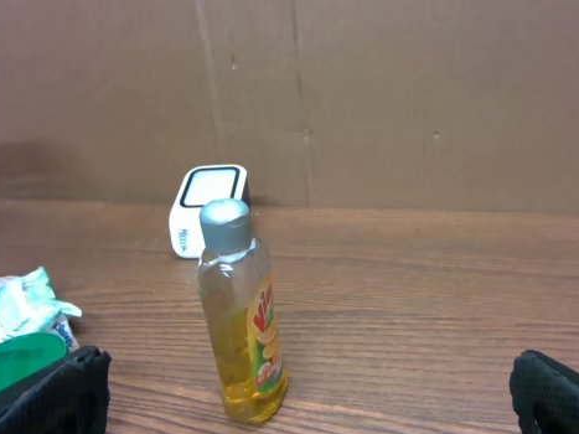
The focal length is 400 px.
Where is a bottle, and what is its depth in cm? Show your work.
Pixel: (233, 274)
Edges: (205, 316), (272, 306)
Size in the image = √((272 − 205)² + (316 − 306)²) = 68 px
Real size ≈ 4.4 cm
Distance = focal length × real size / size in the image = 400 × 4.4 / 68 = 25.9 cm
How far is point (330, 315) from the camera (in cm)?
40.1
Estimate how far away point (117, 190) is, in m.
0.733
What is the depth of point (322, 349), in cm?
36.0
